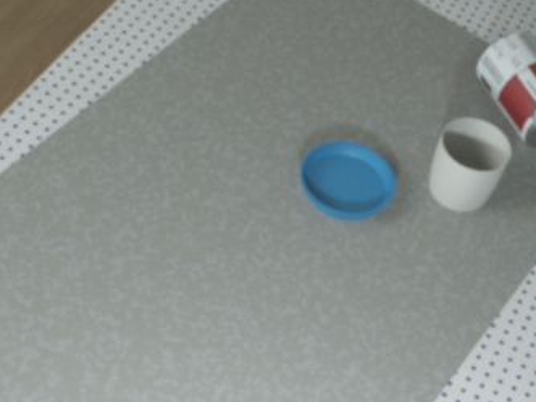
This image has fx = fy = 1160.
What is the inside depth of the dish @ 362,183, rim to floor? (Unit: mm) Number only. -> 12
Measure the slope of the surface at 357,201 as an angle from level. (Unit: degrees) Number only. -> 0
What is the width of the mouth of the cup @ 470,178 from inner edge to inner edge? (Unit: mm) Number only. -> 68
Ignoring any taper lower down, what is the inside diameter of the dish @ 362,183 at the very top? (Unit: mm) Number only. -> 89
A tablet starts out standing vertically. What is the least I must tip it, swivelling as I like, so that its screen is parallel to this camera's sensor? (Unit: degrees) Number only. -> 50
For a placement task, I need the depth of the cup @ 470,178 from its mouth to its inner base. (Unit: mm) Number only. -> 57
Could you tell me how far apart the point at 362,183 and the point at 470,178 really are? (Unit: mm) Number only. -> 110
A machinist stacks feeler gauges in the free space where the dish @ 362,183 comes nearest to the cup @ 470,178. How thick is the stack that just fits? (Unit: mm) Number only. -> 37
